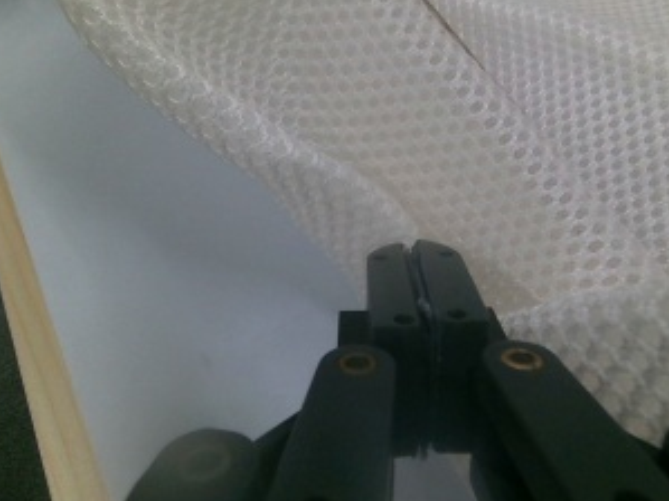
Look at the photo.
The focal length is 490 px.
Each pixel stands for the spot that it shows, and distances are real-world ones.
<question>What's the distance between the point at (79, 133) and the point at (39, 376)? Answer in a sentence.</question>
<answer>That's roughly 0.111m.</answer>
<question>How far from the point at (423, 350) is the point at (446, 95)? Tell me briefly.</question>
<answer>Approximately 0.109m.</answer>
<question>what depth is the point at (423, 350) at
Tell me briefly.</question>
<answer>Maybe 0.077m.</answer>
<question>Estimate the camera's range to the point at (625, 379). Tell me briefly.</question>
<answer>Looks like 0.098m.</answer>
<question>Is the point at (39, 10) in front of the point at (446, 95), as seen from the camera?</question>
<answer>Nope</answer>
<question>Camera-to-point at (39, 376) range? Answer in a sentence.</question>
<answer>I'd say 0.185m.</answer>
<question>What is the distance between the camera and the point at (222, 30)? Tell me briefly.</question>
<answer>About 0.168m.</answer>
